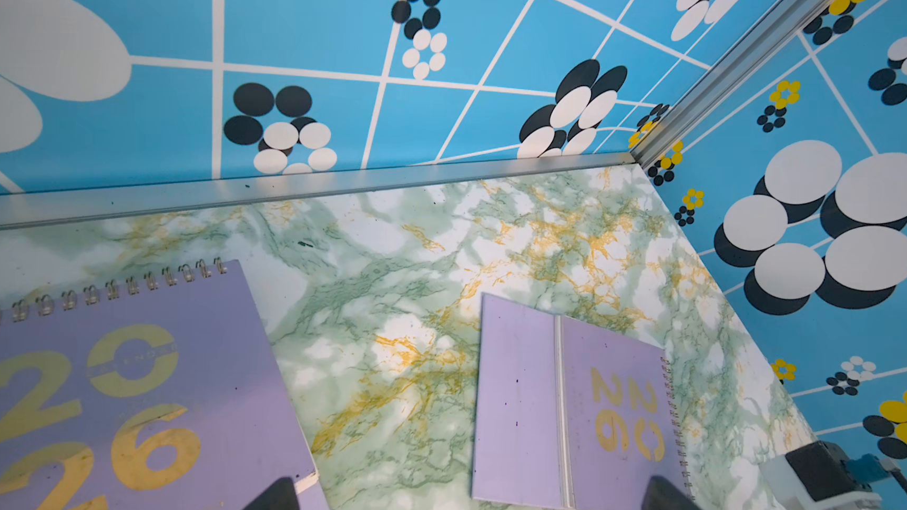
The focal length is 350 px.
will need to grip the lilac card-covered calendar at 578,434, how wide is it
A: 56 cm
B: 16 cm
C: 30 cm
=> B
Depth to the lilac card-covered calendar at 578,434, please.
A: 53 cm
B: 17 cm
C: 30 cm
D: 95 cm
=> C
